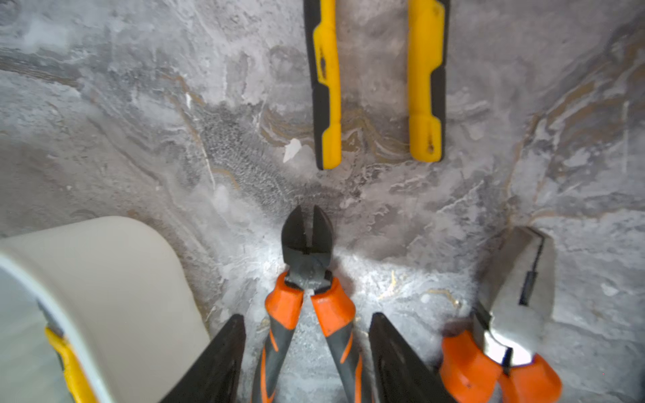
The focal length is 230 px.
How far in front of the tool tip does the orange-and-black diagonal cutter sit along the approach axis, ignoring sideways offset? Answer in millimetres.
24

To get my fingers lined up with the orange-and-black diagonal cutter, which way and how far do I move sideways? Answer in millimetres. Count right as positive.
-2

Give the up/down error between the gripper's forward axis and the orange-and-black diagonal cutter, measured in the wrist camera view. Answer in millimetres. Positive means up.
+5

